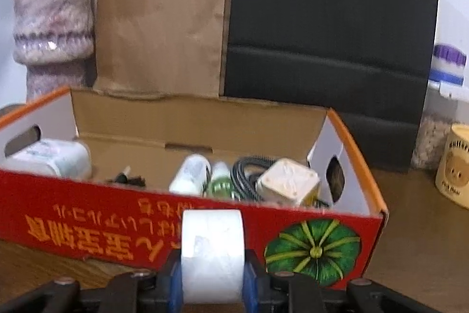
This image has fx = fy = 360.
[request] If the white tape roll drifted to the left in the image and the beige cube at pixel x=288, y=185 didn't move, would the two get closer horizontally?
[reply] no
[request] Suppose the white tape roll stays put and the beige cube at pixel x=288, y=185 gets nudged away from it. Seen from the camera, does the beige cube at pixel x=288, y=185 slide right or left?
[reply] right
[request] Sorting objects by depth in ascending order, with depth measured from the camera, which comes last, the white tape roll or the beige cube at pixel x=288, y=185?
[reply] the beige cube
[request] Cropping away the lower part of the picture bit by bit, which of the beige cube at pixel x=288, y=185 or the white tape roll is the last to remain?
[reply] the beige cube
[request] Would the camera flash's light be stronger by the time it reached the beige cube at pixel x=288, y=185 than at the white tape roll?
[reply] no
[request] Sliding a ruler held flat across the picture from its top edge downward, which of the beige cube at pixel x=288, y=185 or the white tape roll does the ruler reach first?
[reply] the beige cube
